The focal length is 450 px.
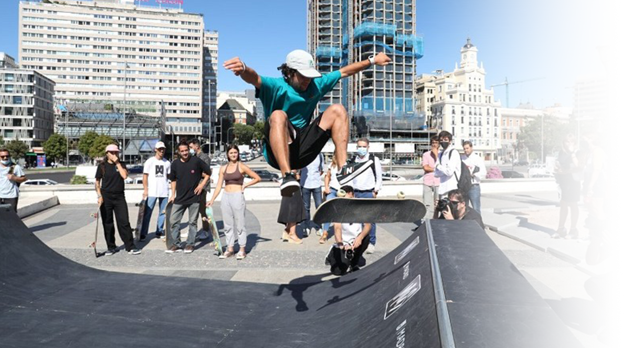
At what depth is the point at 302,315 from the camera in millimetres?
3852

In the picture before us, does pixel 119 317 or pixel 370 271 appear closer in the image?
pixel 119 317

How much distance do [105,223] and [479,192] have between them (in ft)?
20.7

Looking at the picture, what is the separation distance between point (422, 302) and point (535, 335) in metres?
0.74

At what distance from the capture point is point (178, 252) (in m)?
7.33

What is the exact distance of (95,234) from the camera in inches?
273

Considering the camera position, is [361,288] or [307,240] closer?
[361,288]

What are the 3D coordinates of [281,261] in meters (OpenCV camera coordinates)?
(-0.47, 1.28, 6.58)

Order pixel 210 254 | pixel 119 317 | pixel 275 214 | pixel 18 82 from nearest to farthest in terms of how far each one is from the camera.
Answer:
1. pixel 119 317
2. pixel 210 254
3. pixel 275 214
4. pixel 18 82

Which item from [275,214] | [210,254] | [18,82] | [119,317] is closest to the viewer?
[119,317]

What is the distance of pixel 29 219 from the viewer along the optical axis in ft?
36.6

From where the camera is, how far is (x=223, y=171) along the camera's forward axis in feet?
22.8

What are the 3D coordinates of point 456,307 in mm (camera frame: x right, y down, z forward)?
(747, 696, 2317)

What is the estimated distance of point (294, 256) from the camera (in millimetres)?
6886

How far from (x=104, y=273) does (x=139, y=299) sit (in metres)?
1.43

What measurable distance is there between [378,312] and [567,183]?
17.8ft

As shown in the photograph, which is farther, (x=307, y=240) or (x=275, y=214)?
(x=275, y=214)

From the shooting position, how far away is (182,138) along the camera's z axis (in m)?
7.64

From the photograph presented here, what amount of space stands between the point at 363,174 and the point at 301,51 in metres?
3.10

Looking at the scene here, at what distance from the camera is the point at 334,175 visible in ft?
23.3

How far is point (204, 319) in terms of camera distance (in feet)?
12.4

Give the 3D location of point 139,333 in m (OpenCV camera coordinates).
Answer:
(-1.32, 1.21, 3.40)

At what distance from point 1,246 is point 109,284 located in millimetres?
1303
